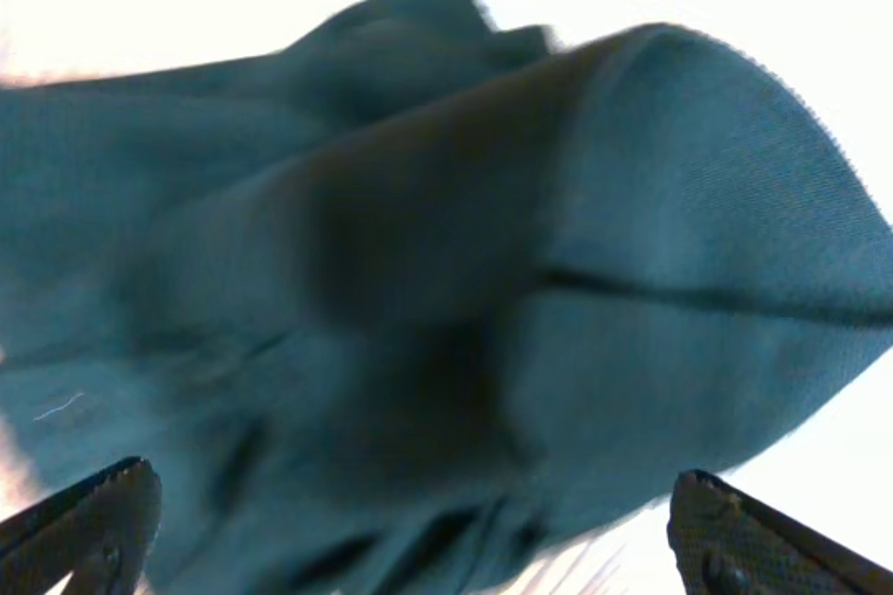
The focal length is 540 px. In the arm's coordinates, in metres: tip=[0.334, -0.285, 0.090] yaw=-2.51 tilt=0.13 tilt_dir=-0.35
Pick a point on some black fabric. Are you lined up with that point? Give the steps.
Black fabric: pixel (429, 275)
Going straight down, the gripper lands at: (437, 301)
Gap right in the image ≈ -0.003 m
Gap up in the image ≈ 0.010 m
Image right, in the arm's axes = (cos(yaw), sin(yaw)) = (cos(-2.51), sin(-2.51)) = (-0.807, -0.590)
Image up, in the arm's axes = (-sin(yaw), cos(yaw)) = (0.590, -0.807)
Move = gap right × image right + gap up × image up = -0.003 × (-0.807, -0.590) + 0.010 × (0.590, -0.807) = (0.008, -0.006) m
Goal = tip + move = (0.334, -0.285) + (0.008, -0.006) = (0.342, -0.291) m
Length of the move = √(0.008² + (-0.006)²) = 0.010 m
Lined up (within 0.02 m)? 0.010 < 0.02, so yes
